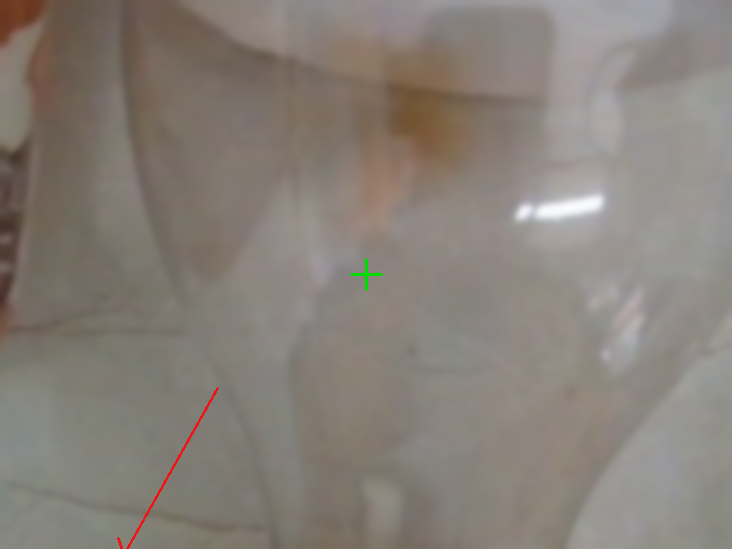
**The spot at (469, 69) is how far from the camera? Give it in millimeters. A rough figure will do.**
73 mm.

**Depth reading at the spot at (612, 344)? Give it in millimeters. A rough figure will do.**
77 mm or so.

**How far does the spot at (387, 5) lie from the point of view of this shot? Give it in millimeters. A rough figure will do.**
I'd say 75 mm.

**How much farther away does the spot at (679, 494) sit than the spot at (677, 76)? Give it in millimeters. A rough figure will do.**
Around 39 mm, I think.

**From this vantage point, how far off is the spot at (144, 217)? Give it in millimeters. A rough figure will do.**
Close to 105 mm.

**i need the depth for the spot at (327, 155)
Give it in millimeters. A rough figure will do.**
That's 74 mm.

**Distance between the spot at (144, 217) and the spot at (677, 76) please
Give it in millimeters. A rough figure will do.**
Estimated: 63 mm.

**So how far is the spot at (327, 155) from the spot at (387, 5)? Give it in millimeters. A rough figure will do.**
Approximately 14 mm.

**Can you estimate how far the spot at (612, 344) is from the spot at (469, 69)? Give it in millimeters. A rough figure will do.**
I get 28 mm.

